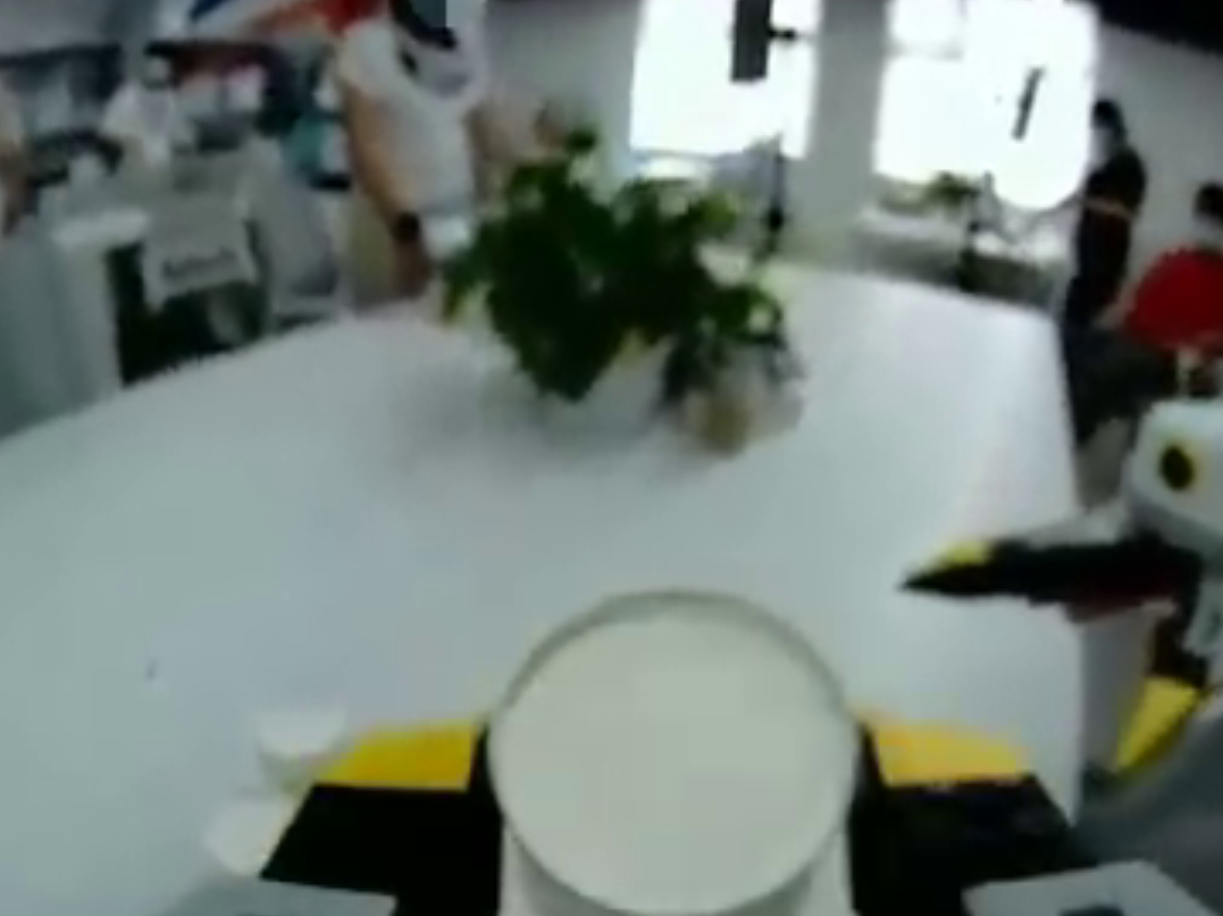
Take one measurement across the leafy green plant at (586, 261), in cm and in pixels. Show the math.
Actual size ≈ 31.5 cm
Endpoints: (502, 201), (726, 363)
Size in the image = √((726 − 502)² + (363 − 201)²) = 276 px
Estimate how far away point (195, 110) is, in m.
3.799
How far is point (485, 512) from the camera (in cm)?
68.1
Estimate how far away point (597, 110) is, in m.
5.440
